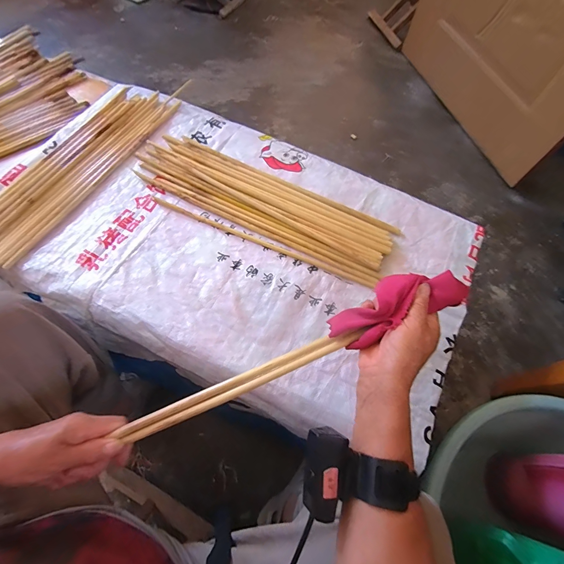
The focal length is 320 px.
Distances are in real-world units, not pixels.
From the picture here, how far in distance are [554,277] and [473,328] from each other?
351 millimetres

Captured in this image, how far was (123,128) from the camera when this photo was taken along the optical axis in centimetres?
63.8

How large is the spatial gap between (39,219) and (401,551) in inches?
26.32

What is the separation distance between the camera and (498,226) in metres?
0.94

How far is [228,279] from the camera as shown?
526mm

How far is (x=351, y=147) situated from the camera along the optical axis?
1050 millimetres

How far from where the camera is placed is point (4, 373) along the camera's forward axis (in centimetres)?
36.1

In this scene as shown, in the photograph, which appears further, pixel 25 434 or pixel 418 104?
pixel 418 104

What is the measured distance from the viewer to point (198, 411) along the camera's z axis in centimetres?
32.9

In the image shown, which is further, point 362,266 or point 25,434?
point 362,266

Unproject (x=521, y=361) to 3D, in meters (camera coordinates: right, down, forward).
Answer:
(0.592, 0.196, 0.790)

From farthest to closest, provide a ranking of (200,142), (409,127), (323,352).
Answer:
(409,127)
(200,142)
(323,352)

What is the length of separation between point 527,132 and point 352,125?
50.2 centimetres

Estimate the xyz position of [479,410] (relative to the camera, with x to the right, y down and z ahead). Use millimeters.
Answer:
(345, 224, 558)

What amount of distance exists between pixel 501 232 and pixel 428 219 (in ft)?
1.66

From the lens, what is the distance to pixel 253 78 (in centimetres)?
118.7

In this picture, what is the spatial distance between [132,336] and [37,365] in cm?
12.4

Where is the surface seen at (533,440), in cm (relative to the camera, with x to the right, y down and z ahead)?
(49.3, 31.0, 62.7)

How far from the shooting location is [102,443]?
0.31m

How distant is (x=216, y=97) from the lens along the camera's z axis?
3.676 ft

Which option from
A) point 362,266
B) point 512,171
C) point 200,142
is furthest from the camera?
point 512,171

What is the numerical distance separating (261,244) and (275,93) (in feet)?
2.85

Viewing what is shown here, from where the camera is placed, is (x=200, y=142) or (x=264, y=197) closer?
(x=264, y=197)
